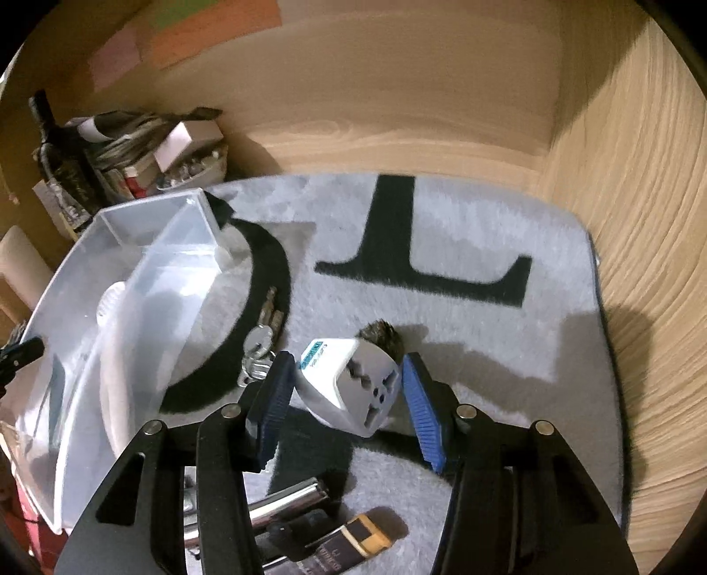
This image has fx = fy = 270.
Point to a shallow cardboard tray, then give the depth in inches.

I don't see a shallow cardboard tray.

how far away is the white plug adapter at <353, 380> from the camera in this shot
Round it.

Estimated at 4 inches.

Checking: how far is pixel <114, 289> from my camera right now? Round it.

Around 7 inches.

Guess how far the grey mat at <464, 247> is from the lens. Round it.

That's 8 inches.

